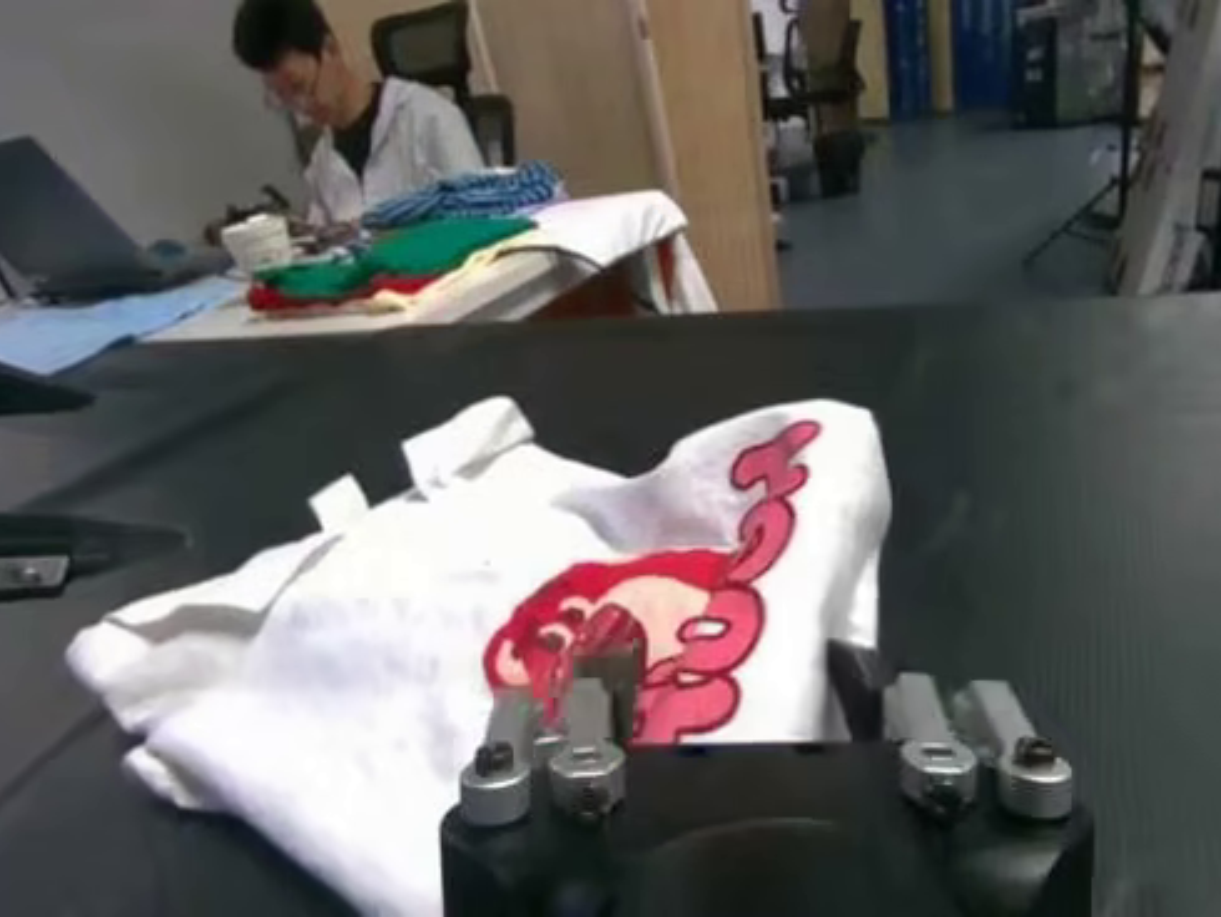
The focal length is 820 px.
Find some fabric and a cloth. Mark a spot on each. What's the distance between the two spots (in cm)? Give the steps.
Fabric: at (497, 193), depth ~ 119.2 cm
Cloth: at (297, 676), depth ~ 25.8 cm
Difference in the image plane ~ 49.8 cm
Depth difference = 119.2 - 25.8 = 93.4 cm
Distance = sqrt(difference in the image plane**2 + depth difference**2) = sqrt(49.8**2 + 93.4**2) = 105.8 cm
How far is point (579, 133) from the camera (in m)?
2.189
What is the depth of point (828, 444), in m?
0.251
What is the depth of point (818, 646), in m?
0.237
